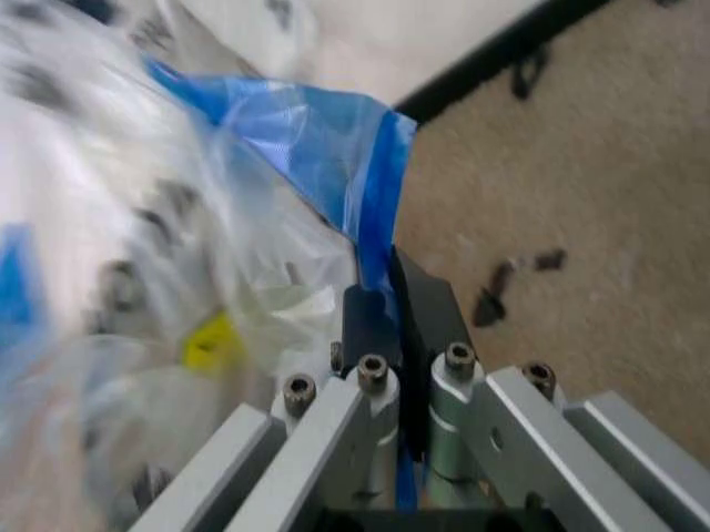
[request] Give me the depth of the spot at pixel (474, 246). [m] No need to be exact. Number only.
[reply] 0.45
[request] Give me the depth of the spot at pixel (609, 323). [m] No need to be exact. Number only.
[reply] 0.35
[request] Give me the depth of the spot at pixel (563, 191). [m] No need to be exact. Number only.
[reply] 0.42
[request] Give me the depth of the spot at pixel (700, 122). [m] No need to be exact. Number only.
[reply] 0.37
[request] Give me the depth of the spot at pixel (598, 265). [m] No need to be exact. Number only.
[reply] 0.37
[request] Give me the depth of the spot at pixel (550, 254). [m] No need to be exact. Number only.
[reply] 0.40
